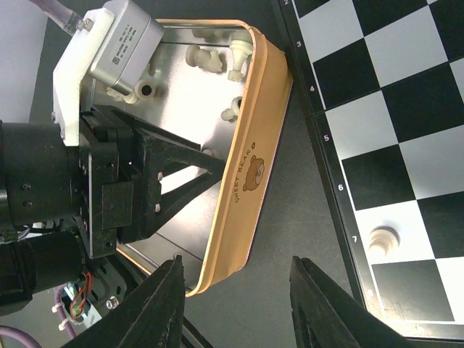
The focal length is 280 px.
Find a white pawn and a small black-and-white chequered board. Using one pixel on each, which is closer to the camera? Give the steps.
White pawn: at (199, 57), depth ≈ 23.0 cm
Small black-and-white chequered board: at (380, 68), depth ≈ 15.8 cm
Depths: 15.8 < 23.0
Closer: small black-and-white chequered board
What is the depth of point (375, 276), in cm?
16.2
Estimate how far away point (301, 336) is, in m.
0.082
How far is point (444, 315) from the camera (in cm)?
14.4
